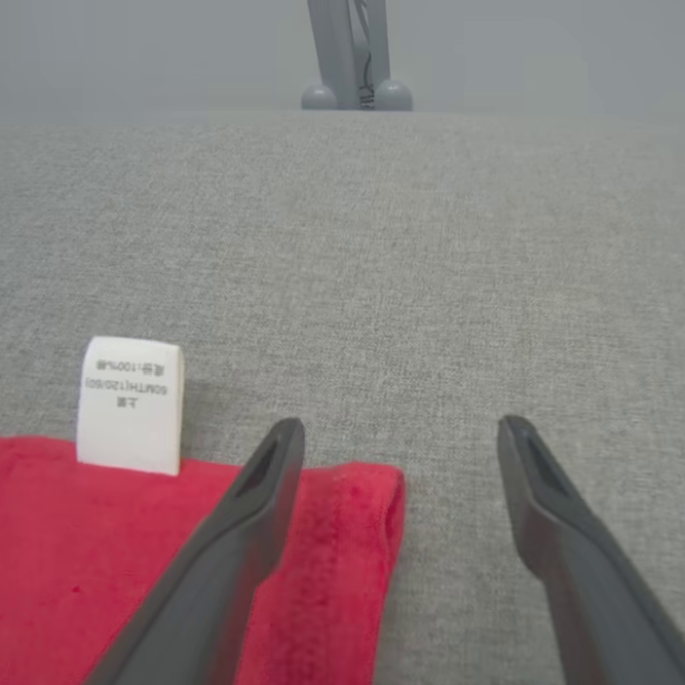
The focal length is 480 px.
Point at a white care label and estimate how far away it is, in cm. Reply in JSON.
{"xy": [128, 437], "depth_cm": 11.7}
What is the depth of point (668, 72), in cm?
42.9
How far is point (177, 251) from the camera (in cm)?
17.2
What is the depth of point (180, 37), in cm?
45.5
